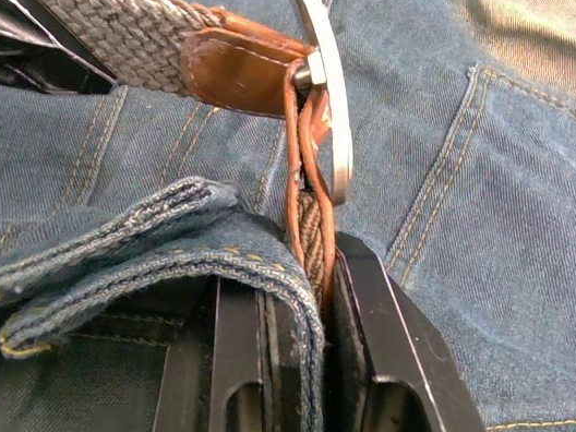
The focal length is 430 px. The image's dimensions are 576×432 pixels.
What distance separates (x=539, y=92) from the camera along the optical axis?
0.219 metres

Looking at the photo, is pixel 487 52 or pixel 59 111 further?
pixel 487 52

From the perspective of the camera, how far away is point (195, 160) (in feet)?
0.552

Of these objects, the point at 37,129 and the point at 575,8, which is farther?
the point at 575,8

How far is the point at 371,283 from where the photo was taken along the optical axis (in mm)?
70

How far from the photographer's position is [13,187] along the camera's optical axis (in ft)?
0.504

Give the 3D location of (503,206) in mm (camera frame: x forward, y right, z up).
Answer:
(177, 87, 4)

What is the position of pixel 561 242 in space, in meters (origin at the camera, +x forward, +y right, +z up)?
(0.172, 0.107, -0.010)

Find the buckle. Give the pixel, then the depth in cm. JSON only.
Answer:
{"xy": [320, 82], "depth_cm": 8.3}

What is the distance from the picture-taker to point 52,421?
10.6cm

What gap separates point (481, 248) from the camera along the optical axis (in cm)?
16.6

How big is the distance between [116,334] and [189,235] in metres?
0.043

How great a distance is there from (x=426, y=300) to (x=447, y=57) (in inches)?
5.29

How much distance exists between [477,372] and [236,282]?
10.4cm

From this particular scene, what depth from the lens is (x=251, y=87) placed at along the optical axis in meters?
0.108

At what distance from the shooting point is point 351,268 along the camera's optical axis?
0.072 m

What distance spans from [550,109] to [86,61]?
0.209 metres

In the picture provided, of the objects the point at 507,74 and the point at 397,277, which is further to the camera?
the point at 507,74
